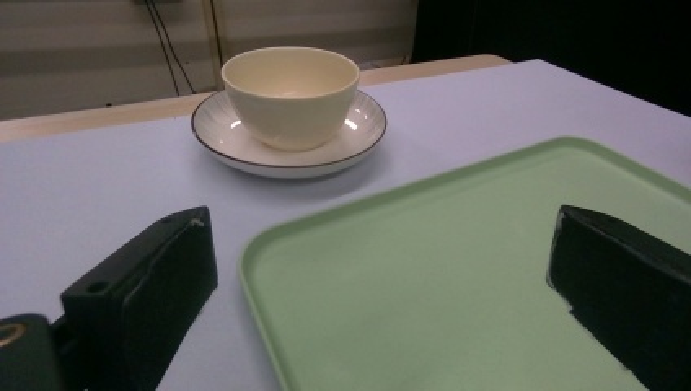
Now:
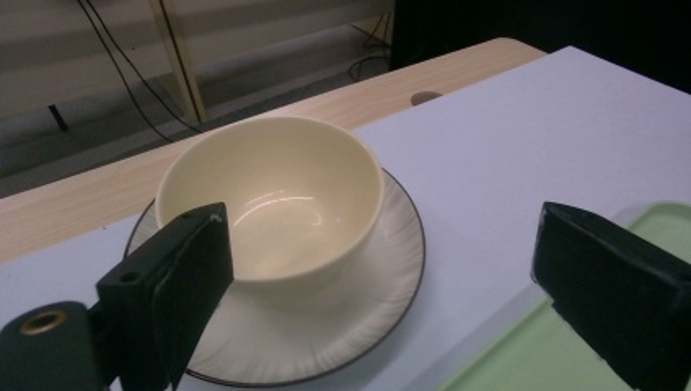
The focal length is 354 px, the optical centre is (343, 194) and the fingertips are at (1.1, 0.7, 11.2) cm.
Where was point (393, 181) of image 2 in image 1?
[371, 98]
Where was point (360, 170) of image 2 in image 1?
[347, 74]
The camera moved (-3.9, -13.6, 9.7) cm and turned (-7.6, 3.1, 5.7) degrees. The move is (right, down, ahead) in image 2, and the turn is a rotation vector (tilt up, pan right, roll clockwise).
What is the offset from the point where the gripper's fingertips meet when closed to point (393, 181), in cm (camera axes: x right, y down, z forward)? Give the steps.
Match in image 1: (371, 98)
Lens distortion: small
Corrected for the turn = (371, 98) rotated by (7.6, -3.1, -5.7) degrees = (340, 44)
Shift in y = 44 − 181 = -137 px
Pixels from centre = 44 − 194 = -150 px
Depth = (focal length × move down − pixels from centre × move ahead) / shift = (354 × (-13.6) − (-150) × 9.7) / (-137) = (-4814.4 − (-1455)) / (-137) = -3359.4 / (-137) = 24.5 cm
Right of the camera = (x − centre x) × depth / focal length = (393 − 343) × 24.5 / 354 = 3.5 cm
Down from the camera = (y − centre y) × depth / focal length = (181 − 194) × 24.5 / 354 = -0.9 cm
From the fingertips = (right, down, depth) − fingertips = (3.5, -0.9, 24.5) − (1.1, 0.7, 11.2) = (2.4, -1.6, 13.3) cm
Between the fingers? no
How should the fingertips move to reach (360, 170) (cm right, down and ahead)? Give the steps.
Match in image 1: (347, 74)
Lens distortion: small
Corrected for the turn = (347, 74) rotated by (7.6, -3.1, -5.7) degrees = (312, 20)
Shift in y = 20 − 170 = -150 px
Pixels from centre = 20 − 194 = -174 px
Depth = (focal length × move down − pixels from centre × move ahead) / shift = (354 × (-13.6) − (-174) × 9.7) / (-150) = (-4814.4 − (-1687.8)) / (-150) = -3126.6 / (-150) = 20.8 cm
Right of the camera = (x − centre x) × depth / focal length = (360 − 343) × 20.8 / 354 = 1.0 cm
Down from the camera = (y − centre y) × depth / focal length = (170 − 194) × 20.8 / 354 = -1.4 cm
From the fingertips = (right, down, depth) − fingertips = (1.0, -1.4, 20.8) − (1.1, 0.7, 11.2) = (-0.1, -2.1, 9.6) cm
Between the fingers? no
